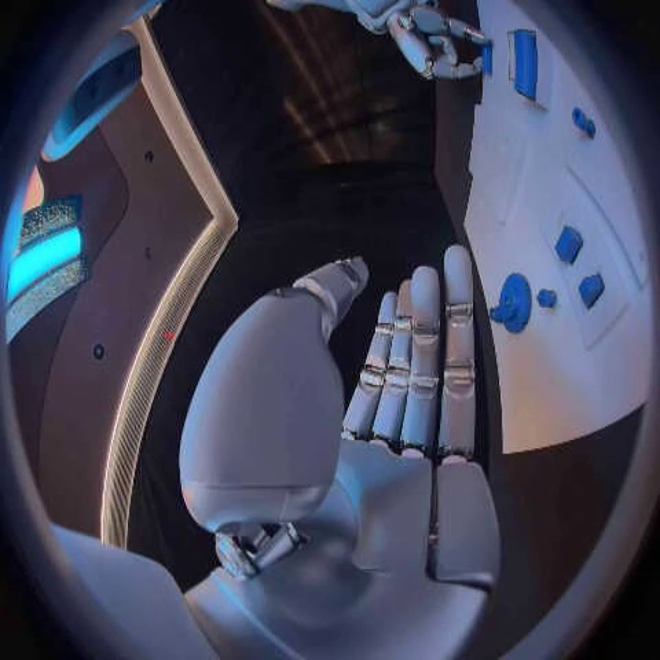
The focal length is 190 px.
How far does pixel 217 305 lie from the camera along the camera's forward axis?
1.078 metres

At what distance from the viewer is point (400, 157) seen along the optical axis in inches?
32.34

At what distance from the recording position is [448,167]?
0.374 metres

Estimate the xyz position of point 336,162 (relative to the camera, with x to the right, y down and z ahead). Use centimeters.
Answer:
(2.5, -83.4, 98.5)

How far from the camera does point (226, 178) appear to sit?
130.1 cm

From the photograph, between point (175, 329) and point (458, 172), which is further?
point (175, 329)

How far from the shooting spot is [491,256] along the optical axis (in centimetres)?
22.7

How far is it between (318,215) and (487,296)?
1.014 meters

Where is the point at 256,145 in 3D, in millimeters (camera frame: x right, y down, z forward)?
(-550, -1076, 1033)

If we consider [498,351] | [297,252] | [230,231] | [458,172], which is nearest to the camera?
[498,351]

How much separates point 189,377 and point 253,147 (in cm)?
135.4

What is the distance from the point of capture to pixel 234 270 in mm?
1162

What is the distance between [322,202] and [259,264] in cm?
51.0

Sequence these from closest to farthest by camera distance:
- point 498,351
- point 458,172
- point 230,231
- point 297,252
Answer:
point 498,351 < point 458,172 < point 297,252 < point 230,231

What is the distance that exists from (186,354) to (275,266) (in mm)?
783

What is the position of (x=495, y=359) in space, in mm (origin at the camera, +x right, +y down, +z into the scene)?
(262, 38, 228)

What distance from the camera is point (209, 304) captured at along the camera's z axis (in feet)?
3.676

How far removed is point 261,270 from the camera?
1044mm

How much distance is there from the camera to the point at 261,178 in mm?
1216

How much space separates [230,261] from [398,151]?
1.252 m

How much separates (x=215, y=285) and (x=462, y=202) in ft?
4.710

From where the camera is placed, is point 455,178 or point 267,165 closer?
point 455,178
